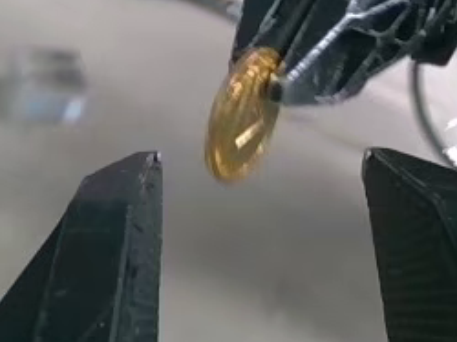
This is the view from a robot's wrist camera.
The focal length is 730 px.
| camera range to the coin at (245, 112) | 0.12 meters |
